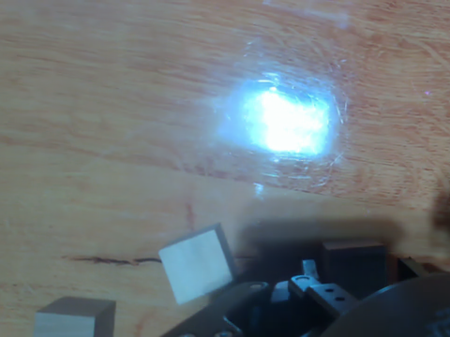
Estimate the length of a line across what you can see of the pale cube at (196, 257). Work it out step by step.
Real size ≈ 3.1 cm
Endpoints: (187, 235), (210, 291)
Apparent size = sqrt((210 - 187)^2 + (291 - 235)^2) = 61 px
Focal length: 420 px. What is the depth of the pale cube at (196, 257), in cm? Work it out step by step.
Depth = focal length * real size / apparent size = 420 * 3.1 / 61 = 21.3 cm
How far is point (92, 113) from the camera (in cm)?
24.3
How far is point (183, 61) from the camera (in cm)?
24.5
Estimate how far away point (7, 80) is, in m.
0.241
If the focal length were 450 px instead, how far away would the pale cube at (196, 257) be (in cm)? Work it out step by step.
Depth = focal length * real size / apparent size = 450 * 3.1 / 61 = 22.9 cm
